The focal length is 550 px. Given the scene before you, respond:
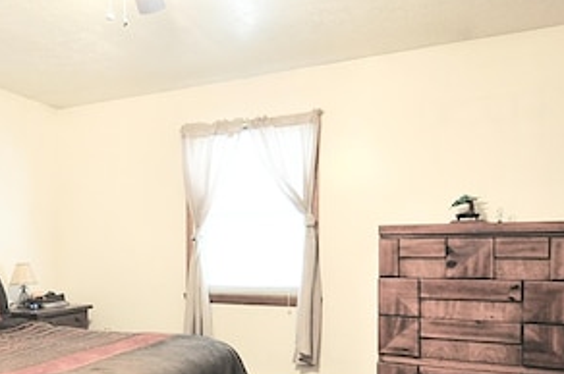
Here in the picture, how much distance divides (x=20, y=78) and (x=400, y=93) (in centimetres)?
288

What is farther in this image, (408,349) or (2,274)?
(2,274)

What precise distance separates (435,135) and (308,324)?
5.24 feet

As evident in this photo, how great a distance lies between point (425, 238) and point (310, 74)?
1.62 meters

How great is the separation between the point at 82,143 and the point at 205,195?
1.42m

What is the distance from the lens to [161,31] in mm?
3523

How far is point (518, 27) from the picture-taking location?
399 cm

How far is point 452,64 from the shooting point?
164 inches

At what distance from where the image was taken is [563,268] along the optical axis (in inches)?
132

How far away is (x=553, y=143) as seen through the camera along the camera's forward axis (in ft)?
13.0

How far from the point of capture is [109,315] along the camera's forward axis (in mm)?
4764

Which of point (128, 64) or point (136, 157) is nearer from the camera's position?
point (128, 64)

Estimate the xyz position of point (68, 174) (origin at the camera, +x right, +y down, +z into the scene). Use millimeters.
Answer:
(-2047, -126, 5000)

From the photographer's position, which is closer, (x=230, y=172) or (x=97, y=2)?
(x=97, y=2)

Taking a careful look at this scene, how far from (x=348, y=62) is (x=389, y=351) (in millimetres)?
2121

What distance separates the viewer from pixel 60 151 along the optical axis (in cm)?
505

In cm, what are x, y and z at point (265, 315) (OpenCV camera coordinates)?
(-15, 103, 435)

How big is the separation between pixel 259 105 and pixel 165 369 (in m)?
2.65

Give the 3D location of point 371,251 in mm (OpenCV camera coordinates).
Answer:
(611, 490, 4199)

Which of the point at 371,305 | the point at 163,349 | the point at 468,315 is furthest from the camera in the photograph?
the point at 371,305

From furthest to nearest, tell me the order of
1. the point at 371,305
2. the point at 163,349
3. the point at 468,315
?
the point at 371,305 → the point at 468,315 → the point at 163,349

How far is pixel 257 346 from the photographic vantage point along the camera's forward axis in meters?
4.32

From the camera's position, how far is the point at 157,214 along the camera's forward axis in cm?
473
